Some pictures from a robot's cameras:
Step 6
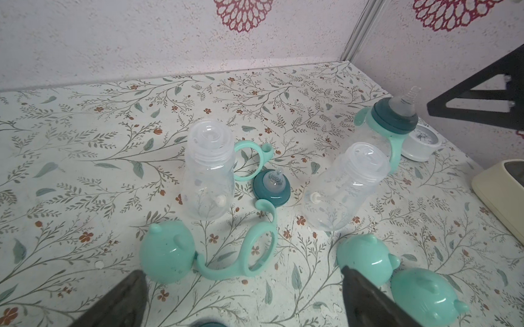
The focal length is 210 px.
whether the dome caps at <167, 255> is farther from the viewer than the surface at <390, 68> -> no
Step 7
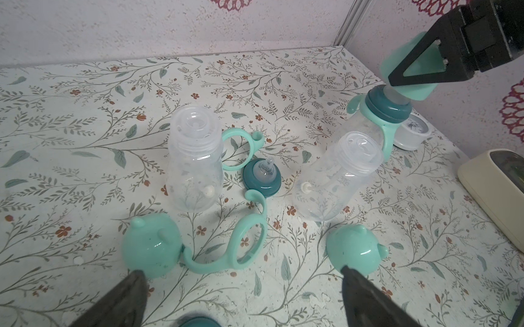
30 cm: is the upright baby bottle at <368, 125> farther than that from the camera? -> yes
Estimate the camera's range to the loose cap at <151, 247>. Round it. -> Looks like 21 cm.
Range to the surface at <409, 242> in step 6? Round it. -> Roughly 36 cm from the viewpoint.
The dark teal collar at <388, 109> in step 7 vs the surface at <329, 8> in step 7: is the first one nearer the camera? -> yes
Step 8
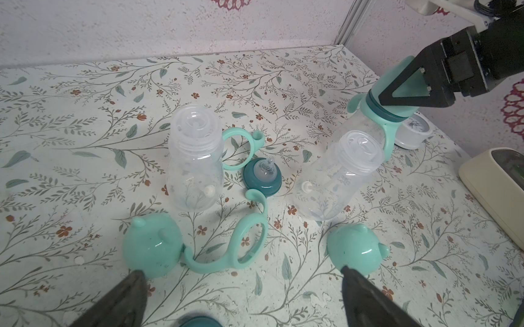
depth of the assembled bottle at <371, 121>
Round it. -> Roughly 35 cm.
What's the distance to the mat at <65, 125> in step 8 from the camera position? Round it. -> Roughly 31 cm from the viewpoint.
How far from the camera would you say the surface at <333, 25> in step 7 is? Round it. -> 72 cm from the camera.
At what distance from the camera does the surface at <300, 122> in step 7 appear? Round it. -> I'd say 46 cm.
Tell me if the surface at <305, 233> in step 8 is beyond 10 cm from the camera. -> yes
